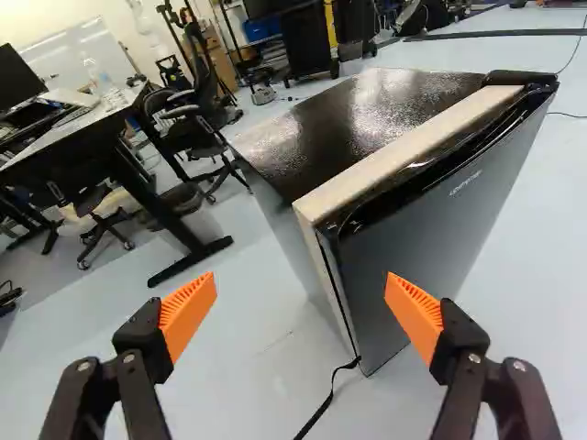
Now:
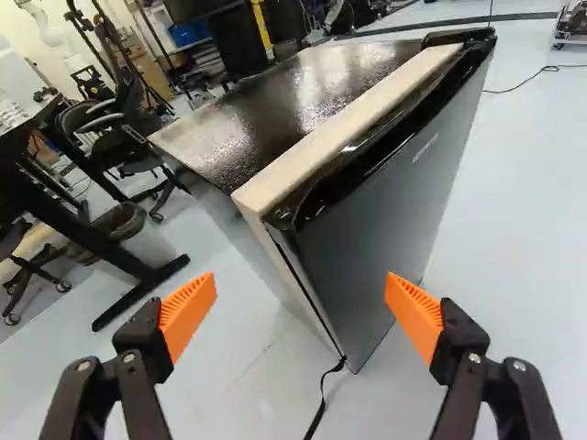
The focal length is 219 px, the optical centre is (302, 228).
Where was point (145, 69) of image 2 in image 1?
[217, 61]
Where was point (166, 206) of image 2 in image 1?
[220, 190]
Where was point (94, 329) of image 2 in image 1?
[149, 285]
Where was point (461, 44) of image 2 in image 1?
[521, 87]
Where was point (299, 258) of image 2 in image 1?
[336, 261]
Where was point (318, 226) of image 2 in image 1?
[356, 240]
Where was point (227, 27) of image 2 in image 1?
[297, 26]
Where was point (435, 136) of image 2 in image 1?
[477, 172]
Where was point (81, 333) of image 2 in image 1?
[138, 286]
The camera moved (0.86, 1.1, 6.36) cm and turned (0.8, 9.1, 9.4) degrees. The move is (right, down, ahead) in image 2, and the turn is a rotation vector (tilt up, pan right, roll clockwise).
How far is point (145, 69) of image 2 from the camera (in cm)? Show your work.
Match in image 1: (217, 61)
Lens distortion: small
With the camera's turn undone = (217, 61) rotated by (-0.8, -9.1, -9.4) degrees = (146, 71)
Parallax in y = 71 − 69 = 2 px, too small to triangulate
Estimated depth ≈ 349.8 cm
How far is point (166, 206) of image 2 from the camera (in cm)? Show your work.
Match in image 1: (220, 190)
Lens distortion: small
With the camera's turn undone = (220, 190) rotated by (-0.8, -9.1, -9.4) degrees = (172, 208)
Parallax in x = 172 − 166 = 6 px, too small to triangulate
Estimated depth ≈ 172.9 cm
